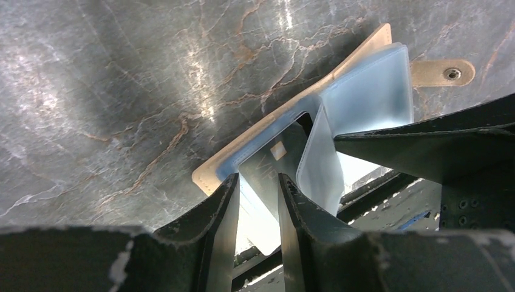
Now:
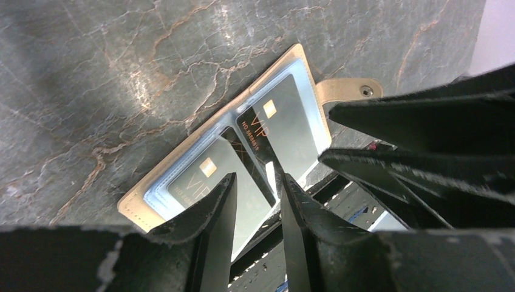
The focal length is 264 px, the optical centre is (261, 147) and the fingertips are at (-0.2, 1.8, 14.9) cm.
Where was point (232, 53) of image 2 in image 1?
[312, 31]
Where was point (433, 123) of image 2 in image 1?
out of view
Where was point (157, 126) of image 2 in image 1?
[236, 98]
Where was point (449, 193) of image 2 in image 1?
out of view
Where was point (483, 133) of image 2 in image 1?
out of view
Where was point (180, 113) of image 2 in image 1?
[258, 87]
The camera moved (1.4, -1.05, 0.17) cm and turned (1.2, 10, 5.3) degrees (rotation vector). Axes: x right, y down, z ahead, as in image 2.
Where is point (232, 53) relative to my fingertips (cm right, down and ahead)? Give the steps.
Match in image 1: (312, 31)
Lens distortion: small
With the camera's turn undone = (312, 31) rotated by (-1.2, -10, -5.3) degrees = (255, 37)
Disparity in x = 255 − 232 = 23 px
Pixels from centre = 255 − 261 = -6 px
Depth = (focal length × move right − pixels from centre × move ahead) / disparity = (264 × 1.4 − (-6) × 0.17) / 23 = (369.6 − (-1.02)) / 23 = 370.62 / 23 = 16.1 cm
Right of the camera = (x − centre x) × depth / focal length = (232 − 261) × 16.1 / 264 = -1.8 cm
Down from the camera = (y − centre y) × depth / focal length = (53 − 147) × 16.1 / 264 = -5.7 cm
From the fingertips = (right, down, depth) − fingertips = (-1.8, -5.7, 16.1) − (-0.2, 1.8, 14.9) = (-1.6, -7.5, 1.2) cm
Between the fingers? no
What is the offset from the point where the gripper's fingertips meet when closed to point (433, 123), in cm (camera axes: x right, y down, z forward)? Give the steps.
Match in image 1: out of view, so can't triangulate
Depth ≈ 14.7 cm
Right of the camera = (x − centre x) × depth / focal length = (433 − 261) × 14.7 / 264 = 9.6 cm
Down from the camera = (y − centre y) × depth / focal length = (123 − 147) × 14.7 / 264 = -1.3 cm
From the fingertips = (right, down, depth) − fingertips = (9.6, -1.3, 14.7) − (-0.2, 1.8, 14.9) = (9.8, -3.1, -0.2) cm
Between the fingers? no
